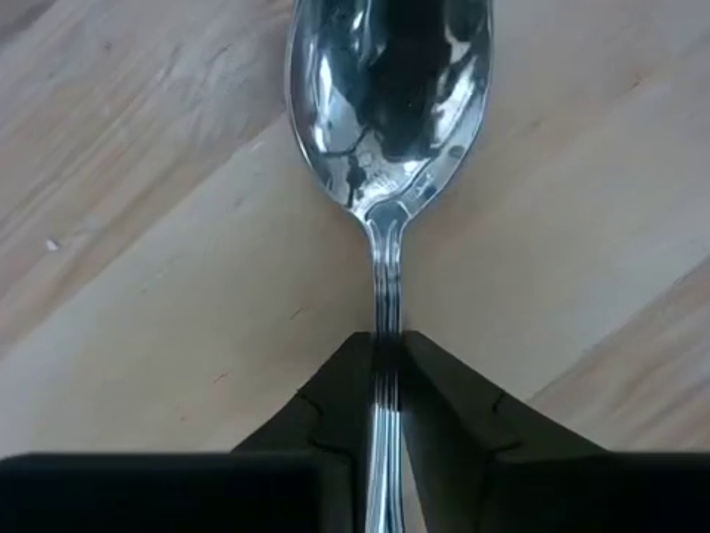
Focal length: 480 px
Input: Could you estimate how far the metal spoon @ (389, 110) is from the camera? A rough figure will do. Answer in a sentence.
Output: The metal spoon @ (389, 110) sits about 90 millimeters away.
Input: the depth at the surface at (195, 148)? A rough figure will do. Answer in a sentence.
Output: The surface at (195, 148) sits about 92 millimeters away.
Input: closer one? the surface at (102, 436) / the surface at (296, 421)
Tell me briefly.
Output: Going with the surface at (296, 421).
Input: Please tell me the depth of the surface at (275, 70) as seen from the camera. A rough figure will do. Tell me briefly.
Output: Close to 90 millimeters.
